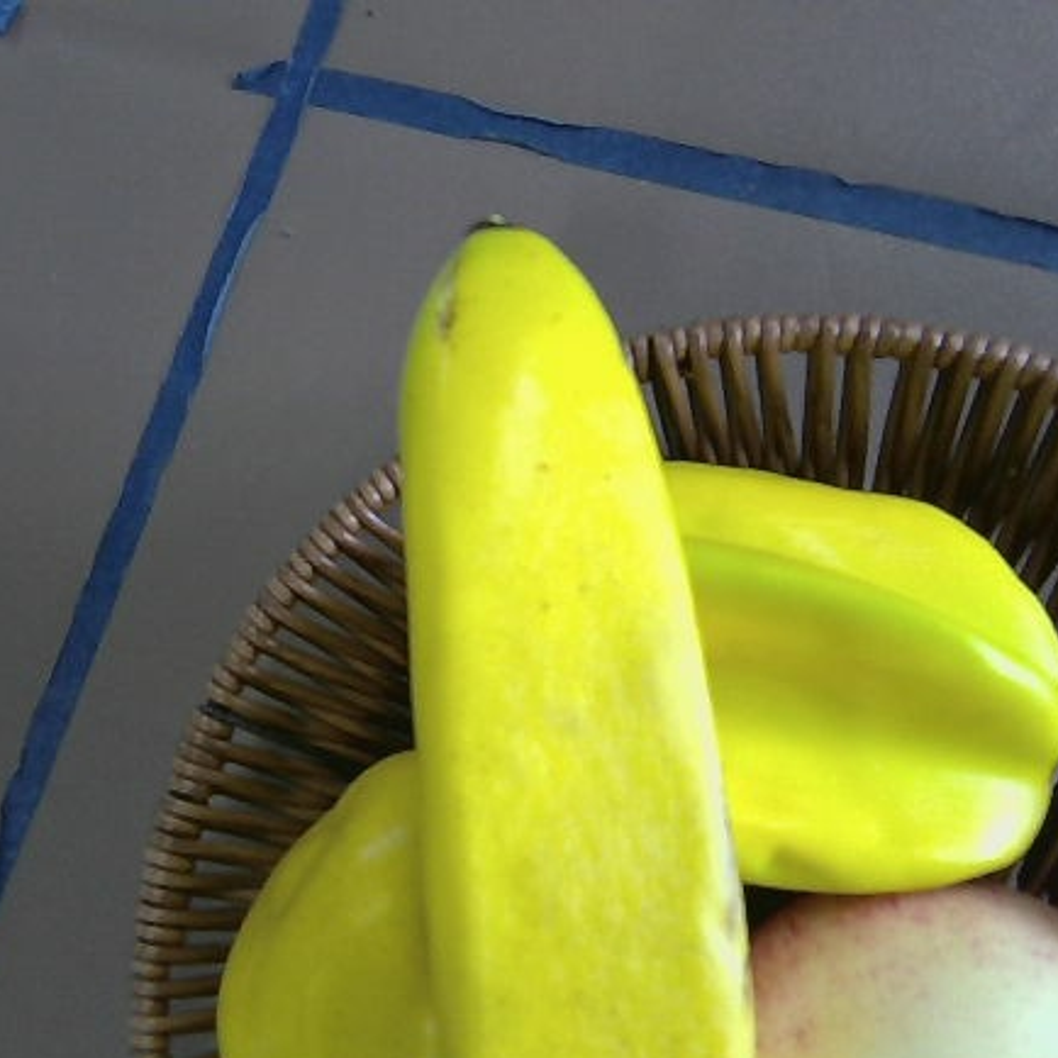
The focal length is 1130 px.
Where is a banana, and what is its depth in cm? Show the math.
Location: (583, 895)
Edge pixels: (416, 714), (705, 690)
Size in the image = √((705 - 416)² + (714 - 690)²) = 290 px
Actual size ≈ 3.4 cm
Depth = focal length × actual size / size in the image = 1130 × 3.4 / 290 = 13.2 cm
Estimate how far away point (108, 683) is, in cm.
27.5
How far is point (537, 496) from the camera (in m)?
0.131
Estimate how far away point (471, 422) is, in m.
0.135
